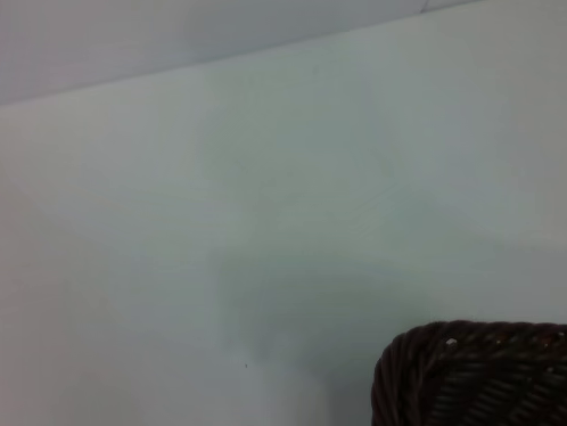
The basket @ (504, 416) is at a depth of 295 mm.
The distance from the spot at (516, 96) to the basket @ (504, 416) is 301 mm.
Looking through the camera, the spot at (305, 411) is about 331 mm away.
